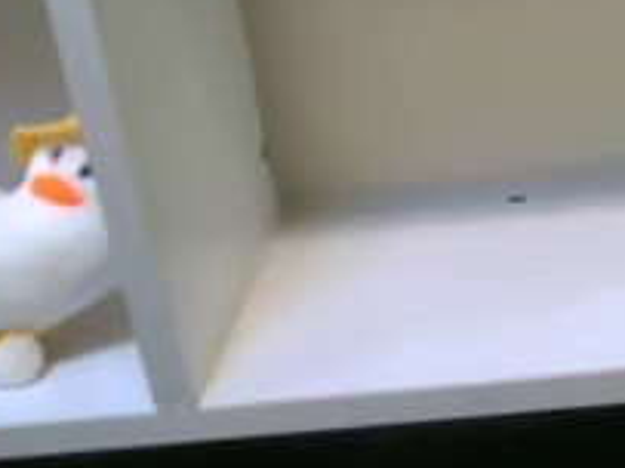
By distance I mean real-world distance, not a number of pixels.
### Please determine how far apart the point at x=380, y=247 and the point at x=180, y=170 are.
11.6 cm.

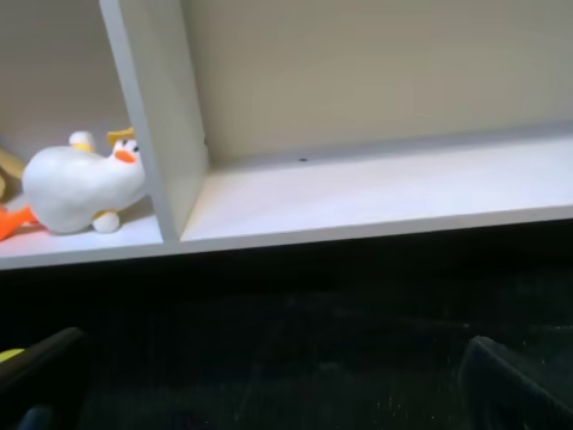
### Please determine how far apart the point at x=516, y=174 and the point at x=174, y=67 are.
32.8 cm.

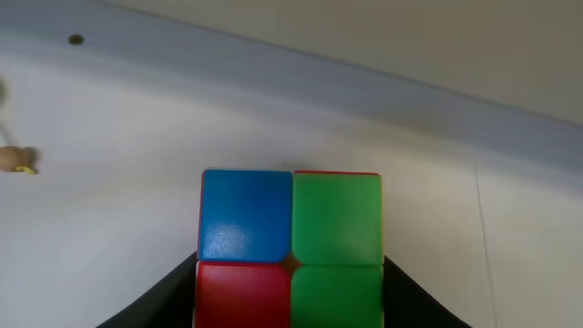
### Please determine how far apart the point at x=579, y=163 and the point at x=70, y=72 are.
33.5 cm.

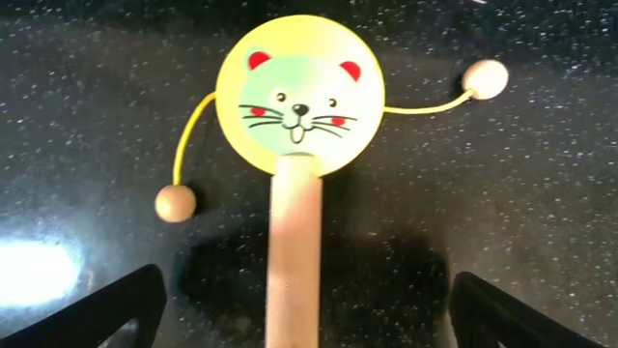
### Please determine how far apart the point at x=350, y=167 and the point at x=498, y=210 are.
5.1 cm.

